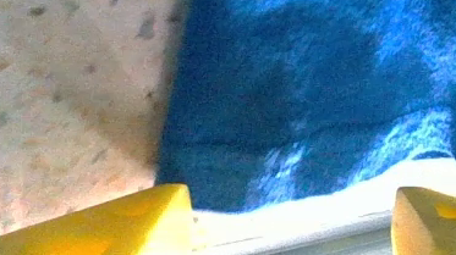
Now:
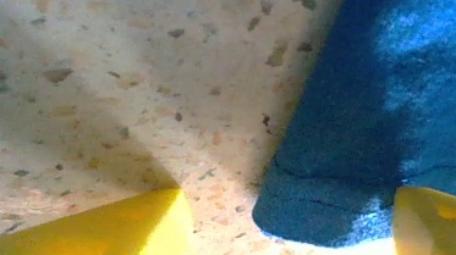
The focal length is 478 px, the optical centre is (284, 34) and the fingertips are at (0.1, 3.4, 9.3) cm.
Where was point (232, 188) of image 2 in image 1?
[130, 167]
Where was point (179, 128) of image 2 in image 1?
[59, 110]
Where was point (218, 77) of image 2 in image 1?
[89, 54]
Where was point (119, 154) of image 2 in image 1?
[1, 141]
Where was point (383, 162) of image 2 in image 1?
[268, 126]
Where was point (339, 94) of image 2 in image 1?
[213, 62]
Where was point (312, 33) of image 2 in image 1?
[177, 3]
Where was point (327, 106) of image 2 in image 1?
[204, 75]
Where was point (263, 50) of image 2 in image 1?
[131, 24]
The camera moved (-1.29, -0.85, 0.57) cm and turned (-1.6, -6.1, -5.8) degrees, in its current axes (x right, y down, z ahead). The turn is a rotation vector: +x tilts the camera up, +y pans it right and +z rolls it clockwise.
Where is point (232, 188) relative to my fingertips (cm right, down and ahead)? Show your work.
Same point in image 1: (130, 167)
Lens distortion: small
Without the rotation = (130, 167) rotated by (1.6, 6.1, 5.8) degrees = (174, 136)
Parallax in x = 174 − 232 = -58 px
Pixels from centre = 174 − 284 = -110 px
Depth = (focal length × move right − pixels from centre × move ahead) ÷ parallax = (478 × (-1.29) − (-110) × 0.57) ÷ (-58) = (-616.62 − (-62.7)) ÷ (-58) = -553.92 ÷ (-58) = 9.6 cm
Right of the camera = (x − centre x) × depth ÷ focal length = (232 − 284) × 9.6 ÷ 478 = -1.0 cm
Down from the camera = (y − centre y) × depth ÷ focal length = (188 − 34) × 9.6 ÷ 478 = 3.1 cm
Offset = (right, down, depth) − fingertips = (-1.0, 3.1, 9.6) − (0.1, 3.4, 9.3) = (-1.1, -0.3, 0.3) cm
Would the fingertips close on that exact spot? yes
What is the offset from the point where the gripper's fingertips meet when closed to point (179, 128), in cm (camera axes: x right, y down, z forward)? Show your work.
Same point in image 1: (59, 110)
Lens distortion: small
Without the rotation = (59, 110) rotated by (1.6, 6.1, 5.8) degrees = (114, 74)
Parallax in x = 114 − 179 = -65 px
Pixels from centre = 114 − 284 = -170 px
Depth = (focal length × move right − pixels from centre × move ahead) ÷ parallax = (478 × (-1.29) − (-170) × 0.57) ÷ (-65) = (-616.62 − (-96.9)) ÷ (-65) = -519.72 ÷ (-65) = 8.0 cm
Right of the camera = (x − centre x) × depth ÷ focal length = (179 − 284) × 8.0 ÷ 478 = -1.8 cm
Down from the camera = (y − centre y) × depth ÷ focal length = (128 − 34) × 8.0 ÷ 478 = 1.6 cm
Offset = (right, down, depth) − fingertips = (-1.8, 1.6, 8.0) − (0.1, 3.4, 9.3) = (-1.9, -1.8, -1.3) cm
Would the fingertips close on that exact spot? no
